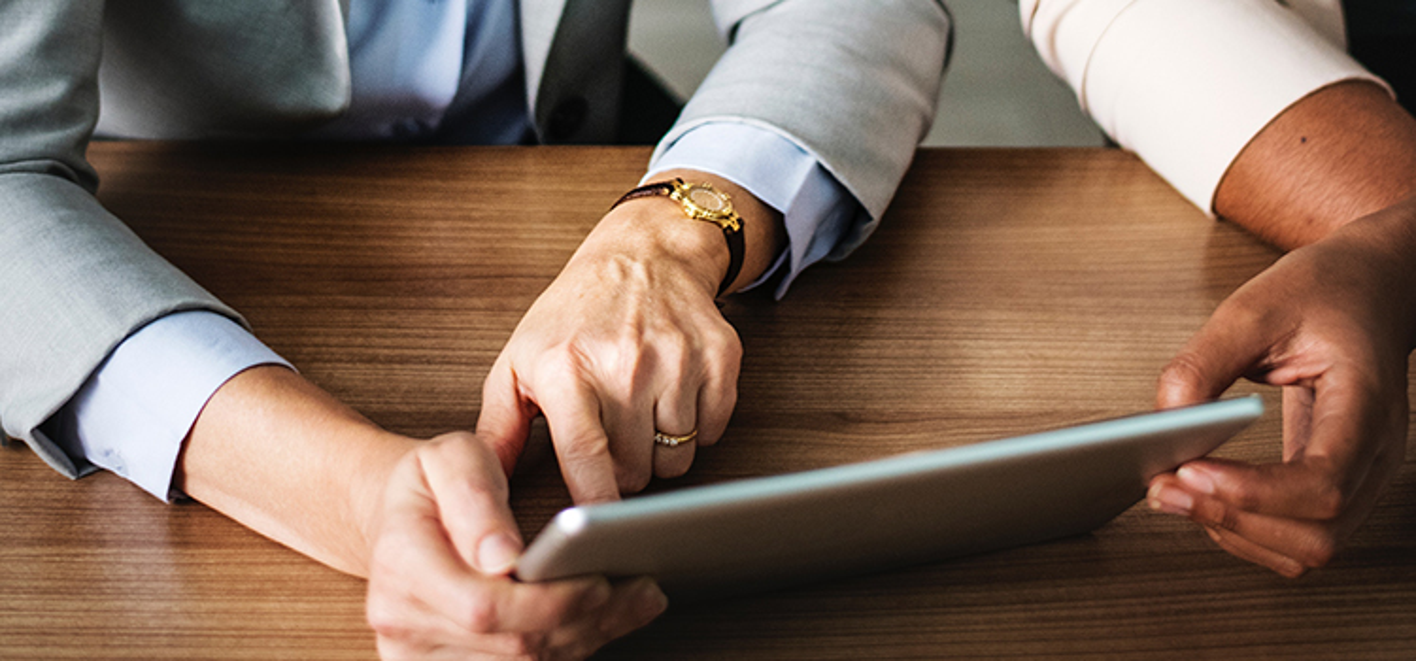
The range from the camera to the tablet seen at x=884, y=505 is 0.336 meters.
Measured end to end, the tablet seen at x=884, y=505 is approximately 0.235 meters.
